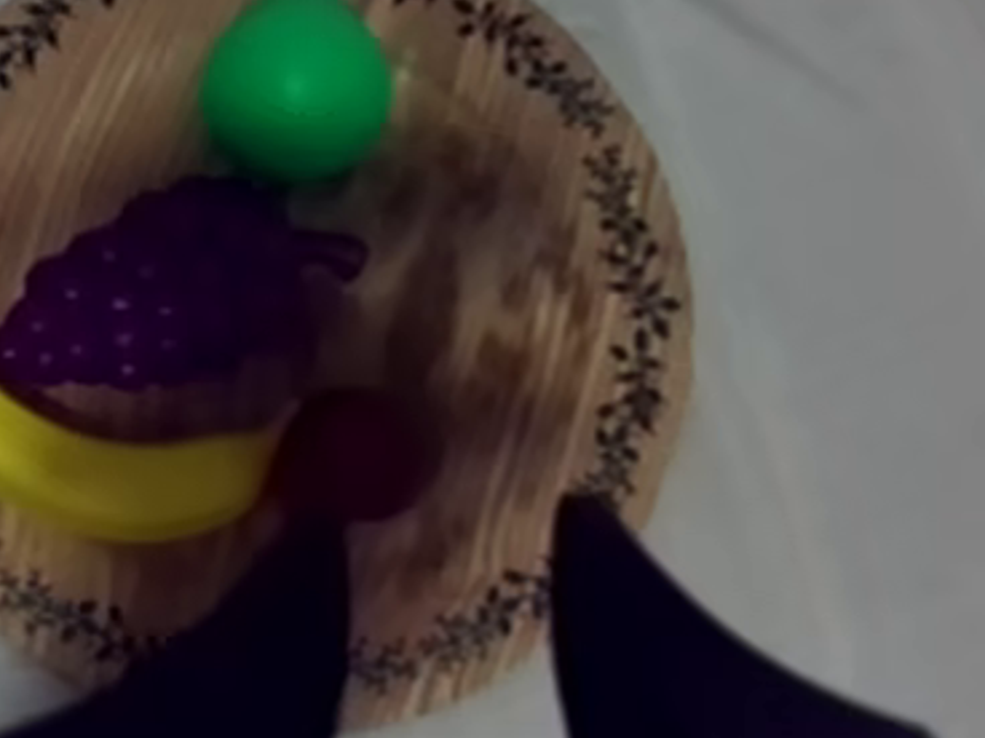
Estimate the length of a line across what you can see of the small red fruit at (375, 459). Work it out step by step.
True size ≈ 5.1 cm
Opposite edges: (280, 450), (434, 465)
Apparent size = sqrt((434 - 280)^2 + (465 - 450)^2) = 155 px
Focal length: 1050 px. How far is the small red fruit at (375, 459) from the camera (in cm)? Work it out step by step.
Depth = focal length * true size / apparent size = 1050 * 5.1 / 155 = 34.5 cm
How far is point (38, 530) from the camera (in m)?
0.324
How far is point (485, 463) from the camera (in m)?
0.373
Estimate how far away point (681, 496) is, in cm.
39.4
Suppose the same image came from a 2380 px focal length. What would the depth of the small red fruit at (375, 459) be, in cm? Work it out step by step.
Depth = focal length * true size / apparent size = 2380 * 5.1 / 155 = 78.3 cm
